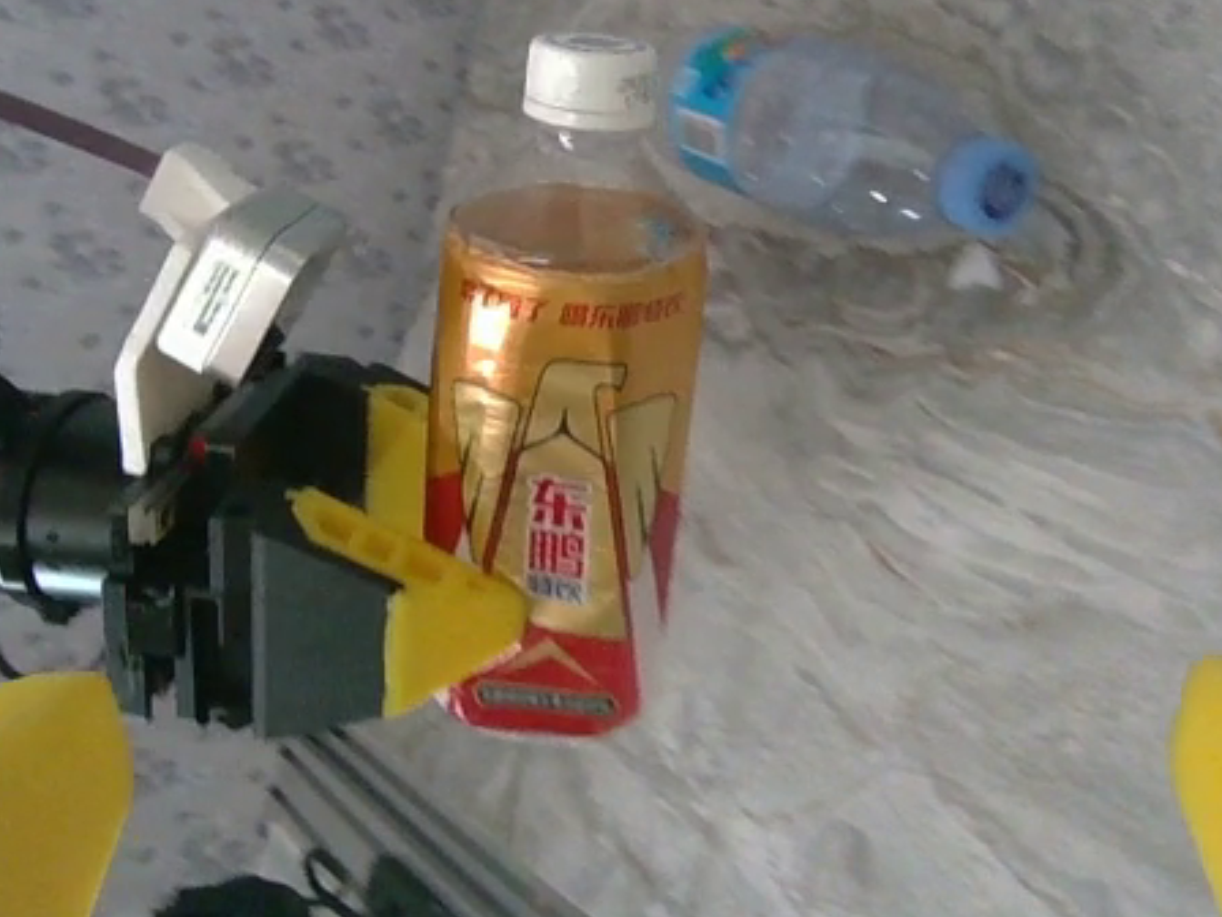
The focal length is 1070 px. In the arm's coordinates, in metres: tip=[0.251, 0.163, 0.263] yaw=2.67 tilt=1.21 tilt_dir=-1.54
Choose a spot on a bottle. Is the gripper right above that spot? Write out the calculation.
Bottle: pixel (571, 263)
Going straight down, the gripper lands: right of the image
Gap right in the image ≈ -0.092 m
Gap up in the image ≈ 0.114 m
Image right, in the arm's axes = (cos(yaw), sin(yaw)) = (cos(2.67), sin(2.67)) = (-0.891, 0.454)
Image up, in the arm's axes = (-sin(yaw), cos(yaw)) = (-0.454, -0.891)
Move = gap right × image right + gap up × image up = -0.092 × (-0.891, 0.454) + 0.114 × (-0.454, -0.891) = (0.030, -0.143) m
Target = tip + move = (0.251, 0.163) + (0.030, -0.143) = (0.281, 0.020) m
Length of the move = √(0.030² + (-0.143)²) = 0.146 m
Lined up (within 0.02 m)? 0.146 ≥ 0.02, so no
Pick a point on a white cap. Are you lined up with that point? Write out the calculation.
White cap: pixel (590, 80)
Going straight down, the gripper lands: right of the image
Gap right in the image ≈ -0.071 m
Gap up in the image ≈ 0.149 m
Image right, in the arm's axes = (cos(yaw), sin(yaw)) = (cos(2.67), sin(2.67)) = (-0.891, 0.454)
Image up, in the arm's axes = (-sin(yaw), cos(yaw)) = (-0.454, -0.891)
Move = gap right × image right + gap up × image up = -0.071 × (-0.891, 0.454) + 0.149 × (-0.454, -0.891) = (-0.004, -0.165) m
Target = tip + move = (0.251, 0.163) + (-0.004, -0.165) = (0.247, -0.002) m
Length of the move = √((-0.004)² + (-0.165)²) = 0.165 m
Lined up (within 0.02 m)? 0.165 ≥ 0.02, so no
